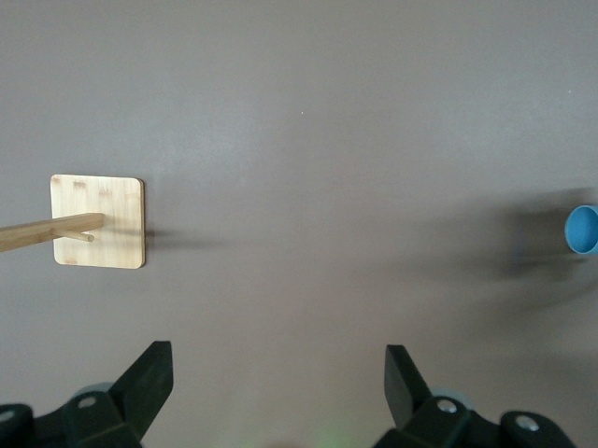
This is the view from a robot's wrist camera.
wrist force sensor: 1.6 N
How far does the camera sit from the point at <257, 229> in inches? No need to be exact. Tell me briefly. Around 25 inches.
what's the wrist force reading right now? 1.6 N
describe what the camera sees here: A wooden stand with a square base and a post sits on a plain grey surface, with a blue cup at the right edge and black gripper fingers at the bottom.
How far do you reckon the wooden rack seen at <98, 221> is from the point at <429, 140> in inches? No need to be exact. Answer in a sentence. It's about 23 inches.
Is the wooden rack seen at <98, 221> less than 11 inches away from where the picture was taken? No
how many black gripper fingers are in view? two
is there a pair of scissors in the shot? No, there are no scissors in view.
